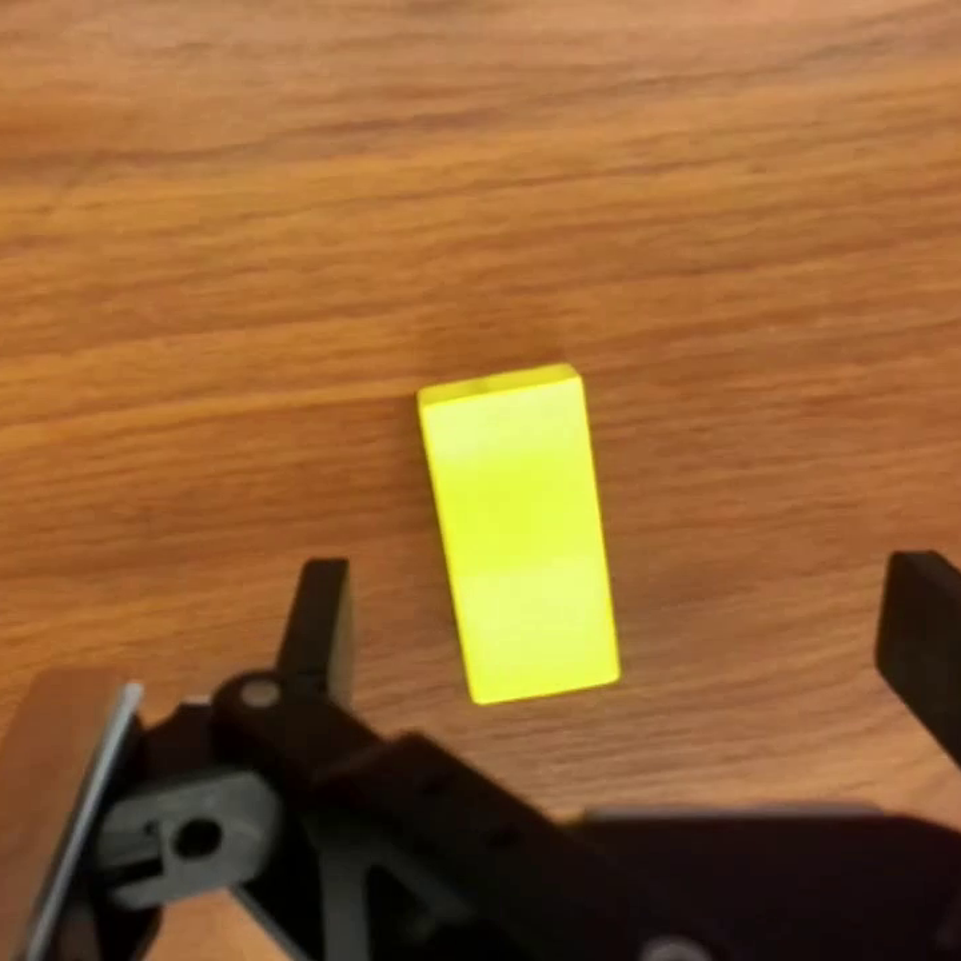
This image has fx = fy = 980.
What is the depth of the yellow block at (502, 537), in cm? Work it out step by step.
True size ≈ 2.7 cm
Endpoints: (445, 547), (599, 521)
Size in pixels = √((599 − 445)² + (547 − 521)²) = 156 px
Distance from the camera = focal length × true size ÷ size in pixels = 980 × 2.7 ÷ 156 = 17.0 cm
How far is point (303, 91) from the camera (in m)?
0.171
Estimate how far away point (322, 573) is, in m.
0.146
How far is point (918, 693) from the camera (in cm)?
15.0
